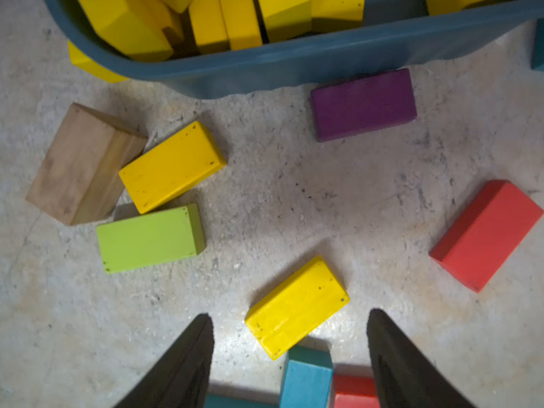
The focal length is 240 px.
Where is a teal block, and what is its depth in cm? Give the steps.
Pixel: (308, 367)
Edge pixels: (284, 377), (330, 385)
Apparent size = √((330 - 284)² + (385 - 377)²) = 47 px
True size ≈ 2.8 cm
Depth = focal length × true size / apparent size = 240 × 2.8 / 47 = 14.3 cm
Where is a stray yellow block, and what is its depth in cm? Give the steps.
Pixel: (311, 295)
Edge pixels: (257, 338), (335, 276)
Apparent size = √((335 - 257)² + (338 - 276)²) = 100 px
True size ≈ 5.9 cm
Depth = focal length × true size / apparent size = 240 × 5.9 / 100 = 14.2 cm
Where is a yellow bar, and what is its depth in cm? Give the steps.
Pixel: (243, 6)
Edge pixels: (223, 15), (255, 8)
Apparent size = √((255 - 223)² + (15 - 8)²) = 33 px
True size ≈ 1.5 cm
Depth = focal length × true size / apparent size = 240 × 1.5 / 33 = 10.9 cm
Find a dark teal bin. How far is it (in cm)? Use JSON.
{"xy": [340, 64], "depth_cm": 12.6}
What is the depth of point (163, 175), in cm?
15.0
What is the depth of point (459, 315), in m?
0.160
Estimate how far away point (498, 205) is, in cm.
14.4
